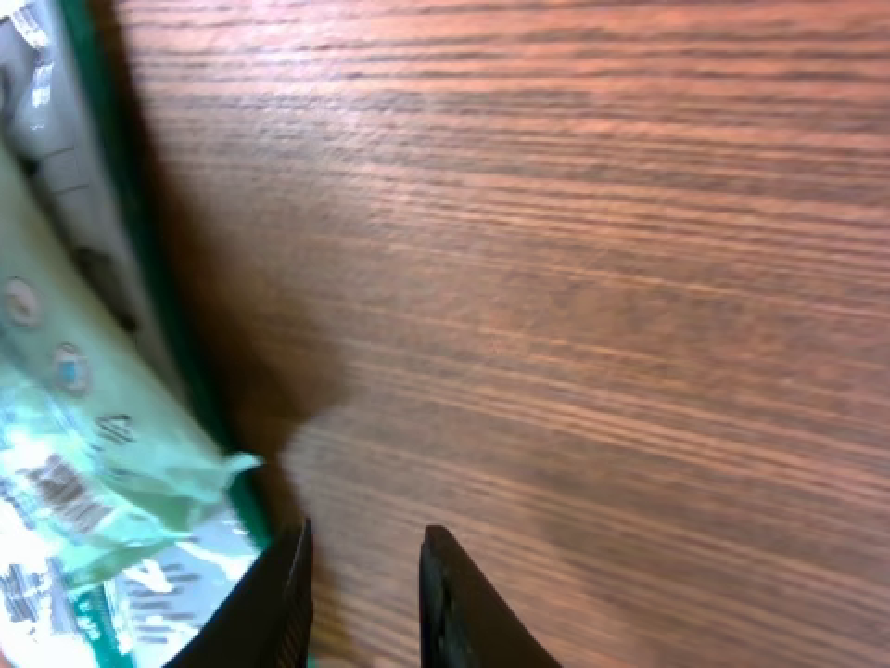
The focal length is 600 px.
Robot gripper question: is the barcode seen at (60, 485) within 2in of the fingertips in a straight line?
no
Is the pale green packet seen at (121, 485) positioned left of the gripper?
yes
